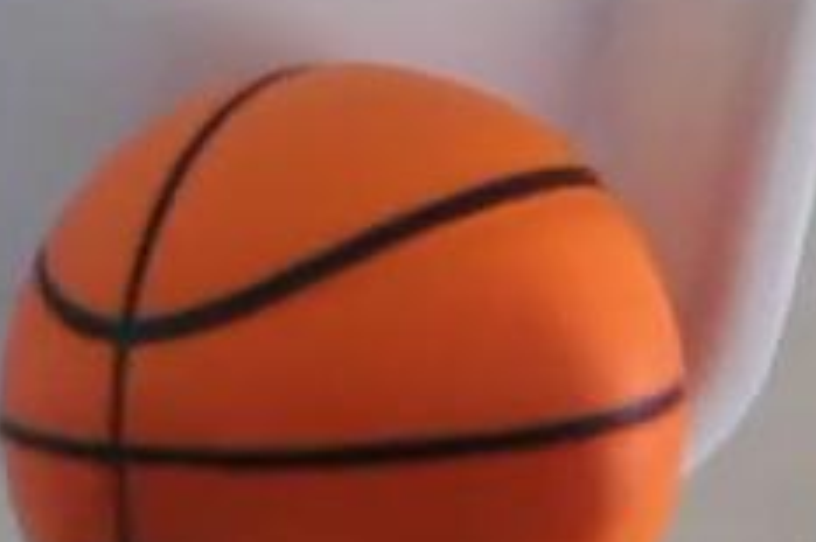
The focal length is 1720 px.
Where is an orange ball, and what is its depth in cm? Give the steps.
Position in the image: (348, 407)
Endpoints: (5, 410), (684, 410)
Size in the image = 684 − 5 = 679 px
Real size ≈ 5.5 cm
Distance from the camera = focal length × real size / size in the image = 1720 × 5.5 / 679 = 13.9 cm
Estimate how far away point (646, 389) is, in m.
0.14
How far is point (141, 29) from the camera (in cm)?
17.6
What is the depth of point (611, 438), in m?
0.13
